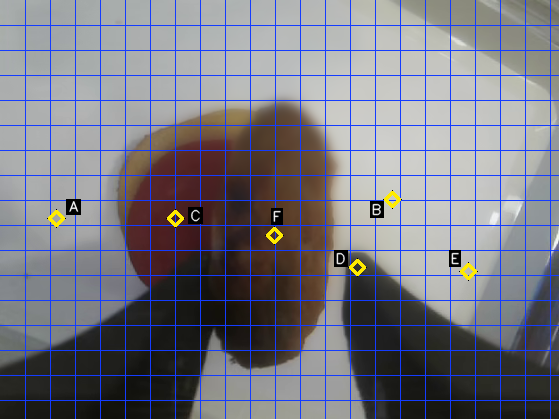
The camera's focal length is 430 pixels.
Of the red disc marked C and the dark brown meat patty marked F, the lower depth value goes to the dark brown meat patty.
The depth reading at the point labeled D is 10.6 centimeters.
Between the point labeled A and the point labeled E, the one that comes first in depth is the point labeled A.
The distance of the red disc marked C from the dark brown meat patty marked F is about 8.8 centimeters.
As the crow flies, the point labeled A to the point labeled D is 15.5 centimeters.
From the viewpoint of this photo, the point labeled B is 22.6 centimeters away.
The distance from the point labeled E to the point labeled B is 5.9 centimeters.
